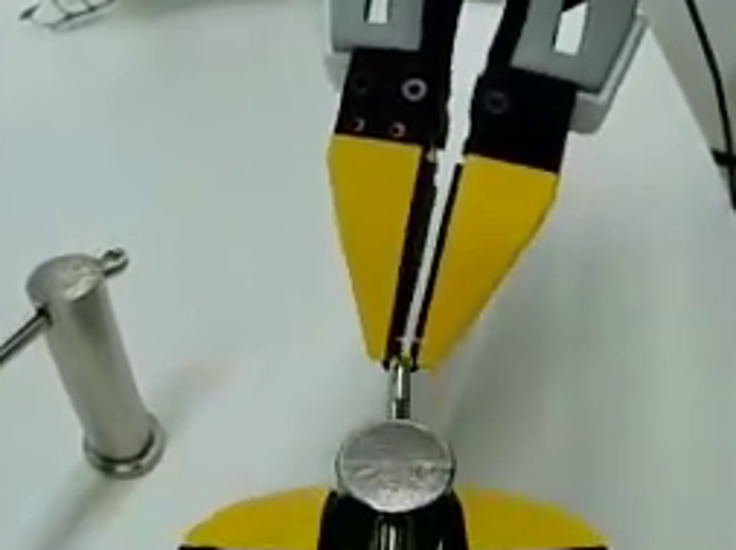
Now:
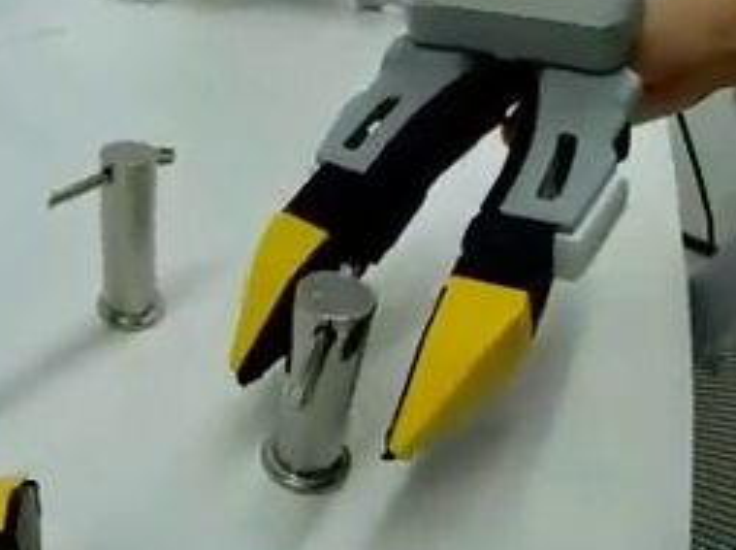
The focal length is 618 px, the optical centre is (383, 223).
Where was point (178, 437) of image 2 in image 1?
out of view
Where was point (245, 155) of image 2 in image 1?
[220, 190]
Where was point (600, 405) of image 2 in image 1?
[700, 426]
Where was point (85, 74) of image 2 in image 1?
[26, 127]
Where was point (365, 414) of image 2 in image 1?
hidden
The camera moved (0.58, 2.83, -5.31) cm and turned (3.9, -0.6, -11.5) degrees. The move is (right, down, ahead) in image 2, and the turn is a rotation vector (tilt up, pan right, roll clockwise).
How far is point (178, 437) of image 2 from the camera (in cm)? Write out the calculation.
Same point in image 1: out of view, so can't triangulate
Depth by eye ≈ 17.3 cm
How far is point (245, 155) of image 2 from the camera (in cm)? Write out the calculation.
Same point in image 1: (220, 190)
Lens distortion: small
With the camera's turn undone = (220, 190) rotated by (-3.9, 0.6, 11.5) degrees = (233, 201)
Shift in y = 201 - 155 = 46 px
Pixels from centre = 201 - 223 = -22 px
Depth = (focal length * move down - pixels from centre * move ahead) / shift = (618 * 2.83 - (-22) * (-5.31)) / 46 = (1748.94 - 116.82) / 46 = 1632.12 / 46 = 35.5 cm
